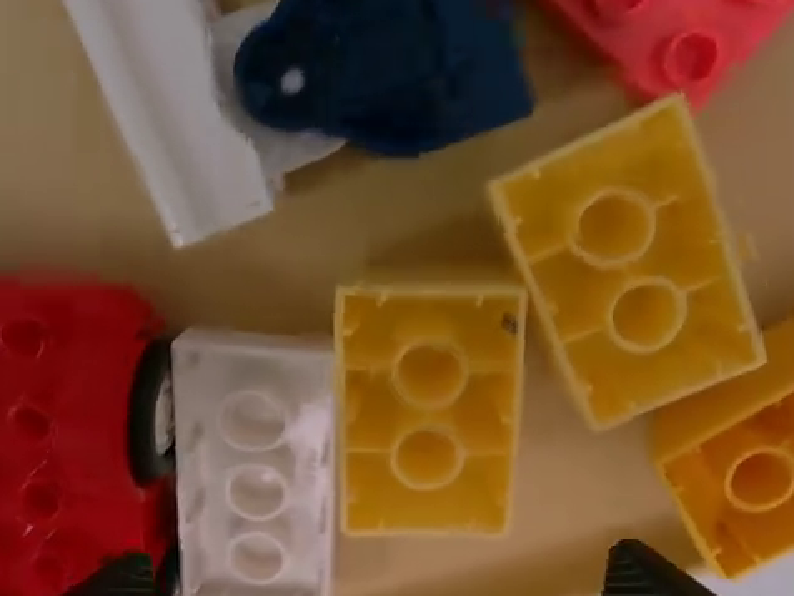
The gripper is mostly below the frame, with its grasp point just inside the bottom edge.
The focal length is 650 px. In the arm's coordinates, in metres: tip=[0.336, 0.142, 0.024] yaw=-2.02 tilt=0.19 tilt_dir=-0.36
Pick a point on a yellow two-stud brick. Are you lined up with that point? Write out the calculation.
Yellow two-stud brick: pixel (428, 412)
Spot straight below the gripper: (385, 490)
Error right in the image: about 0.008 m
Error up in the image: about 0.016 m
Image right, in the arm's axes = (cos(yaw), sin(yaw)) = (cos(-2.02), sin(-2.02)) = (-0.434, -0.901)
Image up, in the arm's axes = (-sin(yaw), cos(yaw)) = (0.901, -0.434)
Move = error right * image right + error up * image up = 0.008 * (-0.434, -0.901) + 0.016 * (0.901, -0.434) = (0.011, -0.014) m
Goal = tip + move = (0.336, 0.142) + (0.011, -0.014) = (0.347, 0.128) m
Distance to move = sqrt(0.011^2 + (-0.014)^2) = 0.018 m
Lined up (within 0.02 m)? 0.018 < 0.02, so yes
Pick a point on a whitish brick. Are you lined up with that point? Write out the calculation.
Whitish brick: pixel (253, 483)
Spot straight below the gripper: (385, 490)
Error right in the image: about -0.027 m
Error up in the image: about -0.004 m
Image right, in the arm's axes = (cos(yaw), sin(yaw)) = (cos(-2.02), sin(-2.02)) = (-0.434, -0.901)
Image up, in the arm's axes = (-sin(yaw), cos(yaw)) = (0.901, -0.434)
Move = error right * image right + error up * image up = -0.027 * (-0.434, -0.901) + (-0.004) * (0.901, -0.434) = (0.008, 0.026) m
Goal = tip + move = (0.336, 0.142) + (0.008, 0.026) = (0.344, 0.168) m
Distance to move = sqrt(0.008^2 + 0.026^2) = 0.027 m
Lined up (within 0.02 m)? 0.027 >= 0.02, so no
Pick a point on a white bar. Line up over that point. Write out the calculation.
White bar: pixel (158, 80)
Spot straight below the gripper: (385, 490)
Error right in the image: about -0.029 m
Error up in the image: about 0.069 m
Image right, in the arm's axes = (cos(yaw), sin(yaw)) = (cos(-2.02), sin(-2.02)) = (-0.434, -0.901)
Image up, in the arm's axes = (-sin(yaw), cos(yaw)) = (0.901, -0.434)
Move = error right * image right + error up * image up = -0.029 * (-0.434, -0.901) + 0.069 * (0.901, -0.434) = (0.075, -0.004) m
Goal = tip + move = (0.336, 0.142) + (0.075, -0.004) = (0.411, 0.138) m
Distance to move = sqrt(0.075^2 + (-0.004)^2) = 0.075 m
Lined up already (within 0.02 m)? 0.075 >= 0.02, so no
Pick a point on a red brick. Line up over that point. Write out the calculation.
Red brick: pixel (666, 9)
Spot straight below the gripper: (385, 490)
Error right in the image: about 0.045 m
Error up in the image: about 0.083 m
Image right, in the arm's axes = (cos(yaw), sin(yaw)) = (cos(-2.02), sin(-2.02)) = (-0.434, -0.901)
Image up, in the arm's axes = (-sin(yaw), cos(yaw)) = (0.901, -0.434)
Move = error right * image right + error up * image up = 0.045 * (-0.434, -0.901) + 0.083 * (0.901, -0.434) = (0.055, -0.077) m
Goal = tip + move = (0.336, 0.142) + (0.055, -0.077) = (0.391, 0.065) m
Distance to move = sqrt(0.055^2 + (-0.077)^2) = 0.095 m
Lined up already (within 0.02 m)? 0.095 >= 0.02, so no
